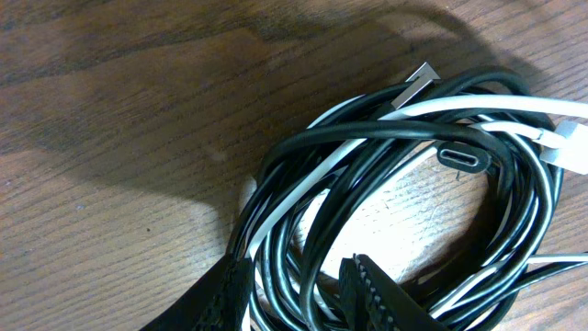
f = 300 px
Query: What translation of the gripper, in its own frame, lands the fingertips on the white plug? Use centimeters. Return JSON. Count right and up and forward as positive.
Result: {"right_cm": 8.4, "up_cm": 3.5, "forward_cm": 1.2}
